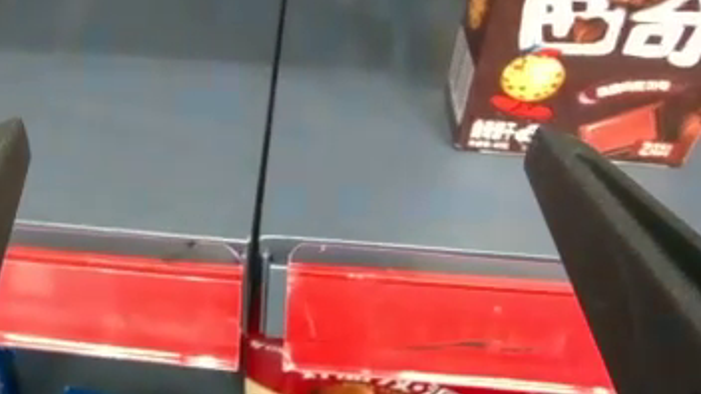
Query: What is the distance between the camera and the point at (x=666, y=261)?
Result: Around 9.9 cm
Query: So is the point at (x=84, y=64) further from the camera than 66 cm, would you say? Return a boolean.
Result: False
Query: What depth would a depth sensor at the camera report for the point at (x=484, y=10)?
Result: Around 25.0 cm
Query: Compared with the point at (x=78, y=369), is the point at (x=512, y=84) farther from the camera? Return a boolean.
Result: False
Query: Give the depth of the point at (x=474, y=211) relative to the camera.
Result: Around 25.7 cm
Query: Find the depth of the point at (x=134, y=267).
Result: Around 22.7 cm
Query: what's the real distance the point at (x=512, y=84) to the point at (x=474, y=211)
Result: Around 5.2 cm
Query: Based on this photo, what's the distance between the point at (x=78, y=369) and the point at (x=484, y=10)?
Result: Around 54.6 cm
